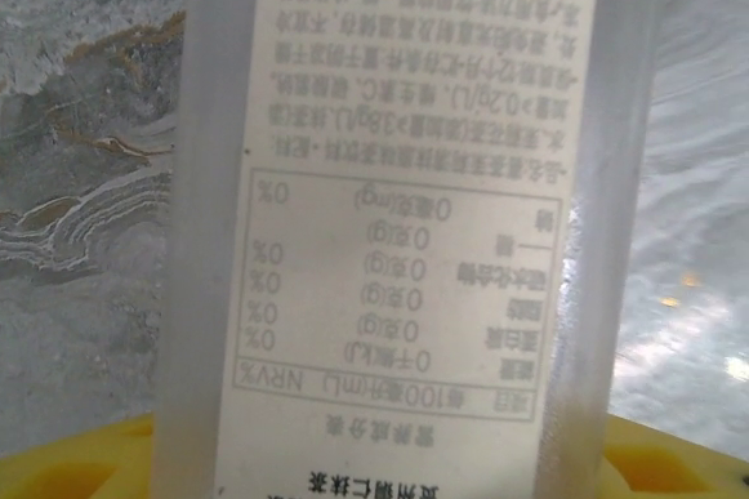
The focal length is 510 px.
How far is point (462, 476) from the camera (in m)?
0.052
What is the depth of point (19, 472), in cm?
6.5
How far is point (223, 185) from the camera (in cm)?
5.4
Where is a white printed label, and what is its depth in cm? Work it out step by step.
Location: (420, 57)
Edges: (237, 222), (562, 252)
Span in the image = sqrt((562 - 237)**2 + (252 - 222)**2) = 326 px
Physical span ~ 3.4 cm
Depth = focal length * physical span / span in the image = 510 * 3.4 / 326 = 5.3 cm
